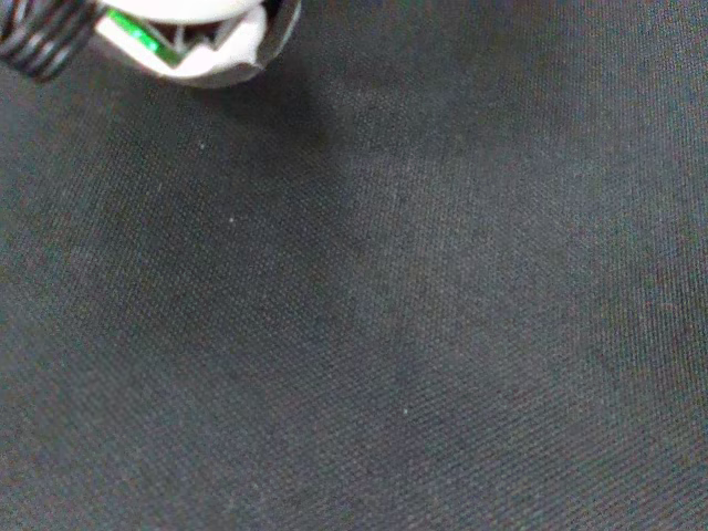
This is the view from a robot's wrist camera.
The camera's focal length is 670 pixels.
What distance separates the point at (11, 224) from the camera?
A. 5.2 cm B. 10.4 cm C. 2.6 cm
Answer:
B
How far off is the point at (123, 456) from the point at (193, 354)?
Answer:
1.6 cm
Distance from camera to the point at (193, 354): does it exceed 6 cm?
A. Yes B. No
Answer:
A
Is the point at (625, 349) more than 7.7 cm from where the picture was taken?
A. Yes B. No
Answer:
A
